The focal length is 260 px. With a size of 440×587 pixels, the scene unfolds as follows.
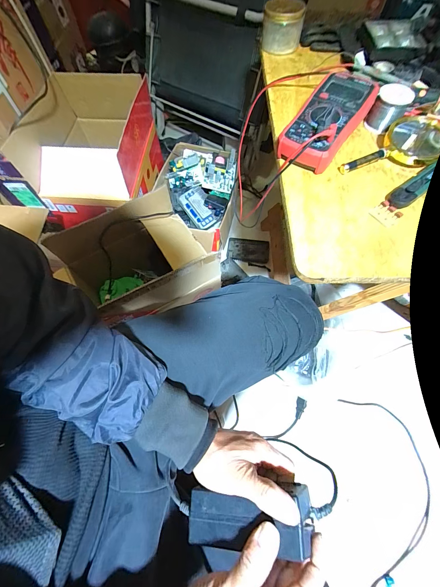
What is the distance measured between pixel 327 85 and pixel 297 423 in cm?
78.5

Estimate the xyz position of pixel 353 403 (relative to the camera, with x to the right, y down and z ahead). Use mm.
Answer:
(394, 323, 761)

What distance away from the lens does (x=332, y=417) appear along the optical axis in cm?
73.6

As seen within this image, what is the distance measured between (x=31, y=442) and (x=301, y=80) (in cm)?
71.4

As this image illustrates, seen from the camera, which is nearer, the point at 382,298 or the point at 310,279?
the point at 310,279

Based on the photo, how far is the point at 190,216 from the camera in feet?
2.984

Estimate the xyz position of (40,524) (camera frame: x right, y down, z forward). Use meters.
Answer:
(-0.165, 0.212, 0.233)

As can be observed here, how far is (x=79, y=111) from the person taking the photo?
885mm

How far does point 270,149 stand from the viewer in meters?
1.001

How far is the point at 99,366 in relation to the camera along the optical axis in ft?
0.973

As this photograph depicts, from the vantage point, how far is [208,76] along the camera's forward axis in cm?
91.7

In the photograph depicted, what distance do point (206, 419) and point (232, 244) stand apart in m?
0.783

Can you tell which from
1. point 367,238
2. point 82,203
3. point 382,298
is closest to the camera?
point 367,238

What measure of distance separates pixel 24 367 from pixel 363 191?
0.497 m

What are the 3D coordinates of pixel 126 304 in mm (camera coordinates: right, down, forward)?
(-189, 22, 519)

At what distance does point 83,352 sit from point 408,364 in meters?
0.948

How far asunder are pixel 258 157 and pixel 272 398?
2.969ft

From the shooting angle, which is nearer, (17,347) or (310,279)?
(17,347)

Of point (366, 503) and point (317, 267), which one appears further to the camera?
point (366, 503)

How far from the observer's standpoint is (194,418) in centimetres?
30.4

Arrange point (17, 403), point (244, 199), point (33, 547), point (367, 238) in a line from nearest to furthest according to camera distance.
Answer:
point (33, 547) → point (17, 403) → point (367, 238) → point (244, 199)

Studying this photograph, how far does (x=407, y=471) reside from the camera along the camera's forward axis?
2.309 ft

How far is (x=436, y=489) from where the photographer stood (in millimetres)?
695
